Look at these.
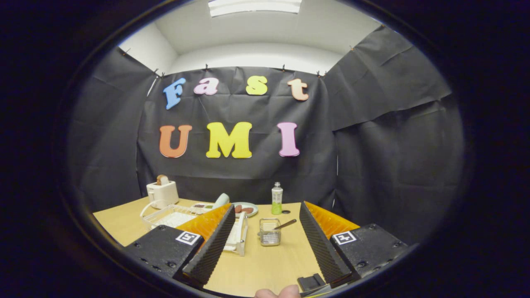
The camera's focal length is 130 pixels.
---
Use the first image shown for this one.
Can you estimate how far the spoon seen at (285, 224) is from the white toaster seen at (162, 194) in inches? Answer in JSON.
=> {"result_in": 26}
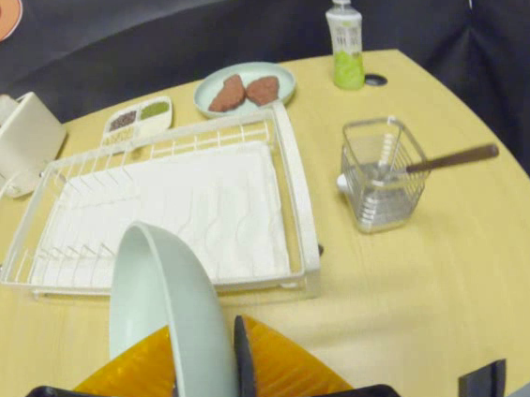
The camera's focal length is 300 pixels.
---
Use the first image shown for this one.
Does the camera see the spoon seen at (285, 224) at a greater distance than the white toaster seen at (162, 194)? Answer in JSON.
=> {"result": false}
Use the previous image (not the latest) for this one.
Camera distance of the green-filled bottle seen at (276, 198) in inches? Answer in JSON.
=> {"result_in": 26}
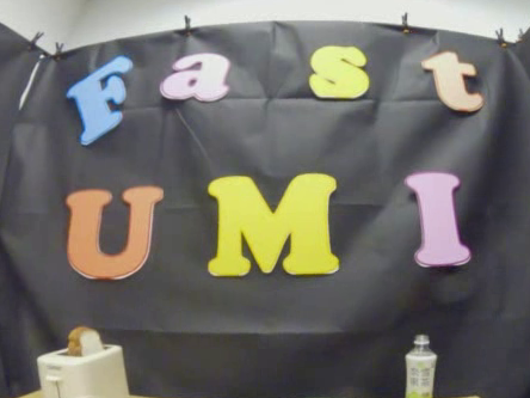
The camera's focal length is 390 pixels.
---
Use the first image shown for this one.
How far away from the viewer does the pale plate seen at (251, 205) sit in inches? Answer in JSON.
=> {"result_in": 30}
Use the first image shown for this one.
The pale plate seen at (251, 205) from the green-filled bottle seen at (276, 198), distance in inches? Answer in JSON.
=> {"result_in": 8}
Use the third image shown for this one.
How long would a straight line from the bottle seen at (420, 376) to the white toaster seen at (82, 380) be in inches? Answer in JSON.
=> {"result_in": 25}
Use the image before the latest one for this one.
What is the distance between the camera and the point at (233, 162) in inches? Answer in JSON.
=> {"result_in": 17}
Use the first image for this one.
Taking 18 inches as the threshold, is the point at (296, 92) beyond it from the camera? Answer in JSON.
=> {"result": true}
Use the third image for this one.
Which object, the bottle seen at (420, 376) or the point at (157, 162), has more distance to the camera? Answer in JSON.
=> {"result": "point at (157, 162)"}
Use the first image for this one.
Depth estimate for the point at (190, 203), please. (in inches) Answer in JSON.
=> {"result_in": 28}
